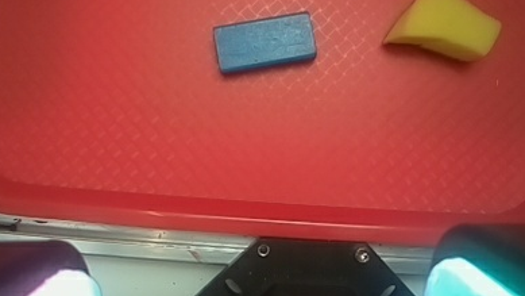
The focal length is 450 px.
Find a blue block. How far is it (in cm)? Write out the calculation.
Pixel: (275, 41)
Endpoints: (217, 50), (313, 35)
Size in the image = sqrt((313 - 217)**2 + (50 - 35)**2) = 97 px
Real size ~ 6.1 cm
Distance from the camera = focal length * real size / size in the image = 450 * 6.1 / 97 = 28.3 cm
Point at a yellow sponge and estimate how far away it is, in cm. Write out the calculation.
Pixel: (440, 22)
Endpoints: (409, 8), (478, 59)
Size in the image = sqrt((478 - 409)**2 + (59 - 8)**2) = 86 px
Real size ~ 5.3 cm
Distance from the camera = focal length * real size / size in the image = 450 * 5.3 / 86 = 27.7 cm
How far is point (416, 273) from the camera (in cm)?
27.5
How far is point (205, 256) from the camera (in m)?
0.284
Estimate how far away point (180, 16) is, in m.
0.300
